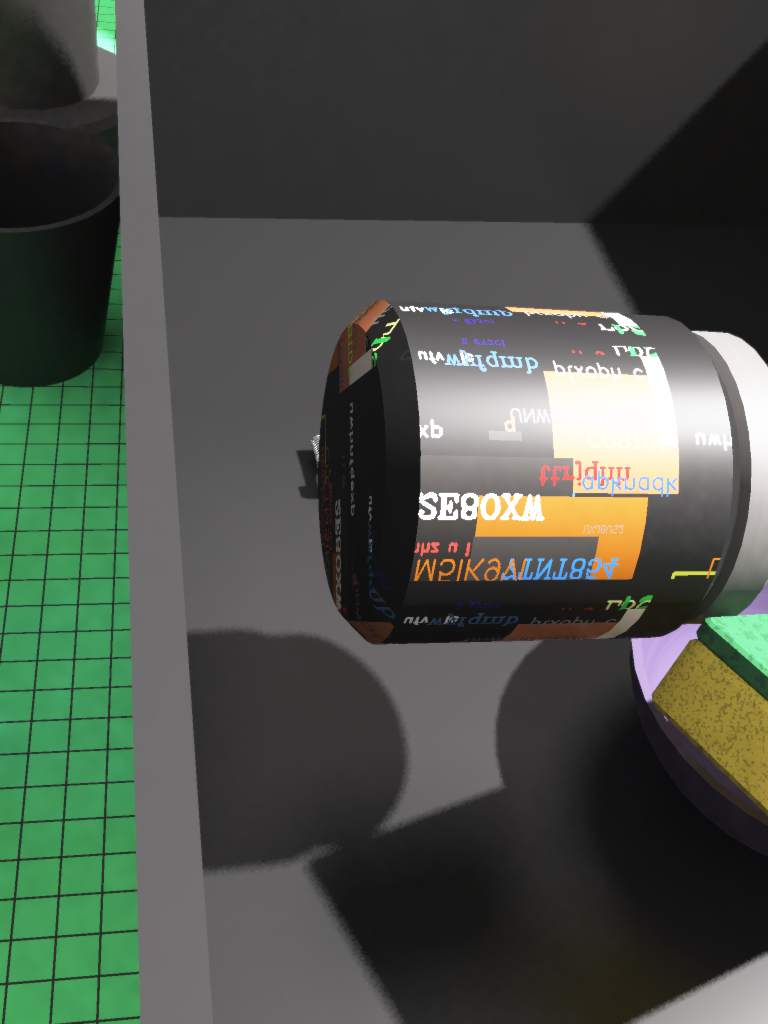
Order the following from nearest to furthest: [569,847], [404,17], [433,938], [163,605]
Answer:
[163,605] → [433,938] → [569,847] → [404,17]

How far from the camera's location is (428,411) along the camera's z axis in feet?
0.799

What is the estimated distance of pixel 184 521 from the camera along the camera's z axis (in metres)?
0.440

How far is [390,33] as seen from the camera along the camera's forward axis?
0.542 metres

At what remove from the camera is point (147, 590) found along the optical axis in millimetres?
133

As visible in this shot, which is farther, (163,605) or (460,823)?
(460,823)

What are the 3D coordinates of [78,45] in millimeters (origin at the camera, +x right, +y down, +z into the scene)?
(-157, -239, 582)

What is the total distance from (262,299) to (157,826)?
1.506 feet

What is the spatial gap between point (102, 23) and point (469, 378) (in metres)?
0.620

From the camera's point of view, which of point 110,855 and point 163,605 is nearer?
point 163,605

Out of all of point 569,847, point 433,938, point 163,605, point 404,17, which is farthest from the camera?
point 404,17

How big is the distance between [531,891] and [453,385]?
0.178 metres

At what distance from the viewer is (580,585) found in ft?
0.856

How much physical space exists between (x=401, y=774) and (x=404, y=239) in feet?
1.074

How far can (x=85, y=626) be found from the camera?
0.402 meters

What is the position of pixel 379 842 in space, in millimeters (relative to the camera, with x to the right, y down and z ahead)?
(-1, 103, 353)

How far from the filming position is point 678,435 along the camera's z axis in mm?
258

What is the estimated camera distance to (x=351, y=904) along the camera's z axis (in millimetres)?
338

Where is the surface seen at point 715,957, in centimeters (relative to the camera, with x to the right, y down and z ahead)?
(9.9, 13.3, 34.0)

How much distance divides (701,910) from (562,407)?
0.607ft

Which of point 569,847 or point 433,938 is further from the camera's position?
point 569,847

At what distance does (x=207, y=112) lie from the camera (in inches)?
21.83

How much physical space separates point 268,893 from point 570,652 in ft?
0.471
